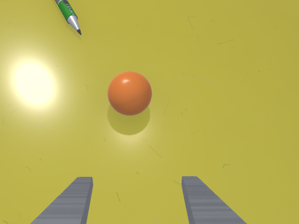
[request] What margin of depth does the marker at (63, 5) have over the spot at (162, 138)? A rough figure will do. Don't use digits.
[reply] Fifty-six millimetres.
[request] How much distance lies between the ball at (130, 93) and the marker at (63, 5), point to point? A rough figure will do. Don't use digits.
[reply] One hundred sixty-two millimetres.
[request] the ball at (130, 93) or the spot at (116, 115) nearer to camera
[reply] The ball at (130, 93).
[request] The spot at (37, 200) or the spot at (277, 103): which one is farther away from the camera?
[reply] The spot at (277, 103).
